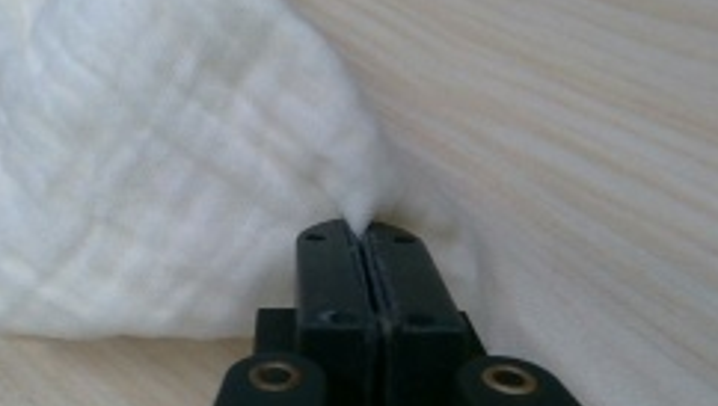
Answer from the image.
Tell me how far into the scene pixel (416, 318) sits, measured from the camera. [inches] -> about 3.0 in
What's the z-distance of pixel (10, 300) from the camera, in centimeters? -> about 9.2 cm
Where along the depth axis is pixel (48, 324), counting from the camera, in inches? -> about 3.7 in
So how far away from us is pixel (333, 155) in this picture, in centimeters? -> about 10.4 cm
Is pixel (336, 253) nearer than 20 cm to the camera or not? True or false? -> true
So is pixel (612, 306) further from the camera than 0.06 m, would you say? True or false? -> true
